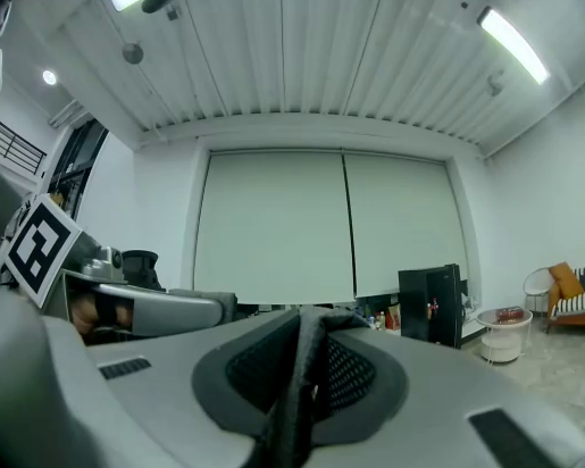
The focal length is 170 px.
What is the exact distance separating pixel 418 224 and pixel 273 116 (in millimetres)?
2248

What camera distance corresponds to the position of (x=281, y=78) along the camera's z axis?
1.38 m

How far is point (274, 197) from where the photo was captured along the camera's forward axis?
1.93 meters

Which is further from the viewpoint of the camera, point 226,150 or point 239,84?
point 226,150

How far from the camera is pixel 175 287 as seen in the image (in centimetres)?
154.1

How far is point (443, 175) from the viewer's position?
78.71 inches

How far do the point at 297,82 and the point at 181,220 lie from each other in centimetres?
191.3

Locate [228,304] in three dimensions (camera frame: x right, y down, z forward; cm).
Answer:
(-6.5, 7.3, 16.5)

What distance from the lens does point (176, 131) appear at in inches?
72.60

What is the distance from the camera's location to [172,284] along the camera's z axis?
1.55m

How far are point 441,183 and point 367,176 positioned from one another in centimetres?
124.8

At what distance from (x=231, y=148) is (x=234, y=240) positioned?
121.8 cm

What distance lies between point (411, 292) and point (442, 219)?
135.0 centimetres

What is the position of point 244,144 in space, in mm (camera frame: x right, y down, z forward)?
(-621, -1137, 2023)

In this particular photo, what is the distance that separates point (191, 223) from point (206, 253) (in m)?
0.38

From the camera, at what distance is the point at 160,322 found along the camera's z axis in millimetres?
103

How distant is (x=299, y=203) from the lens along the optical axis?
1907 millimetres

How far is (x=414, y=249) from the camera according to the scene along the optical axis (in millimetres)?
1780

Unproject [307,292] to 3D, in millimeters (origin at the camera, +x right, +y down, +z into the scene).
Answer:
(147, 601, 1711)

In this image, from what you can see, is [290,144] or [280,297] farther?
[290,144]
